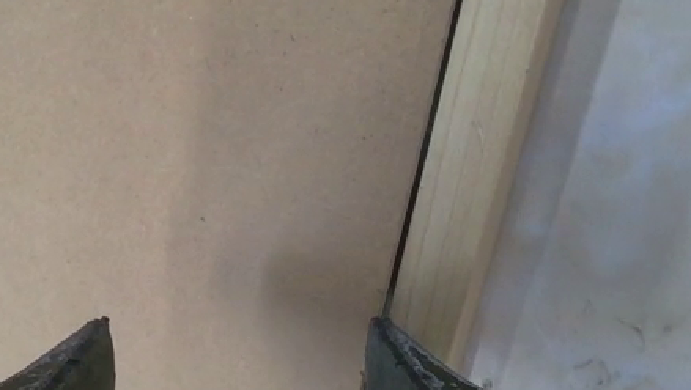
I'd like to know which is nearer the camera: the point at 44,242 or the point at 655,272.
point at 655,272
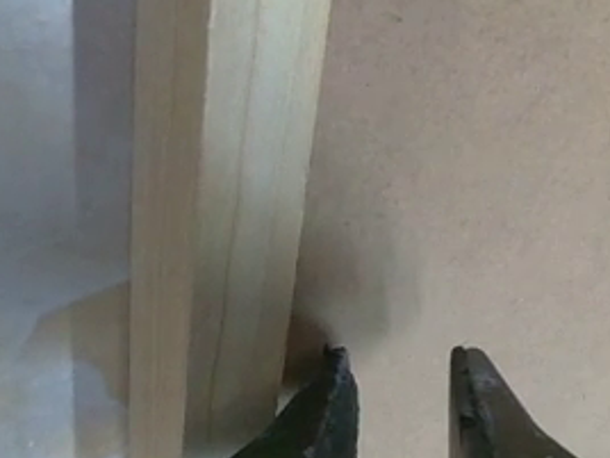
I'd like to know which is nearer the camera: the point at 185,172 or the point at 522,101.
point at 185,172
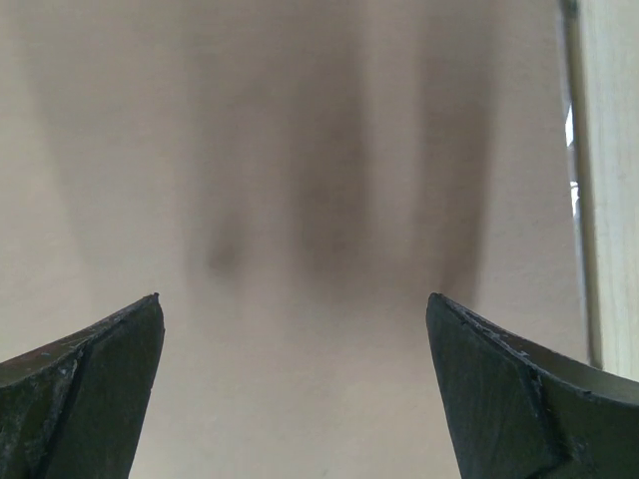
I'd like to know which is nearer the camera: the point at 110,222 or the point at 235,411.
point at 110,222
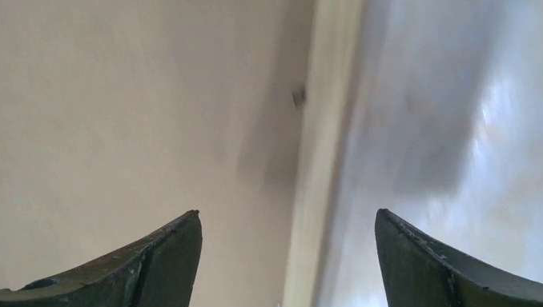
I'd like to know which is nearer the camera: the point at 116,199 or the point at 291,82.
point at 291,82
